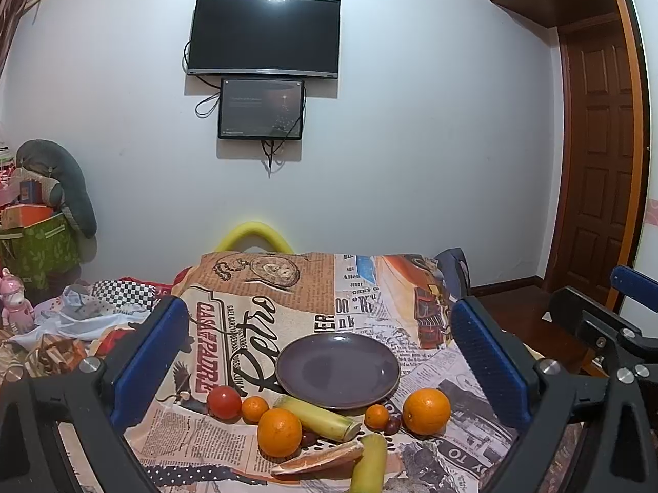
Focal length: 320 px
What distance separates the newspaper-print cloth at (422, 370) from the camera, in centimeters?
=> I'd say 45.9 centimeters.
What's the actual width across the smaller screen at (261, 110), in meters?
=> Looks like 0.387 meters.
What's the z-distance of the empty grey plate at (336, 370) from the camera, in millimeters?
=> That's 459 millimeters.
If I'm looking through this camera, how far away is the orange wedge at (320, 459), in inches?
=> Approximately 10.0 inches.
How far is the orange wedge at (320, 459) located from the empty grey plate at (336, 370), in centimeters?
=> The distance is about 20.6 centimeters.
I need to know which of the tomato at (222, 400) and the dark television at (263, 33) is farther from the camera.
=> The farther one is the dark television.
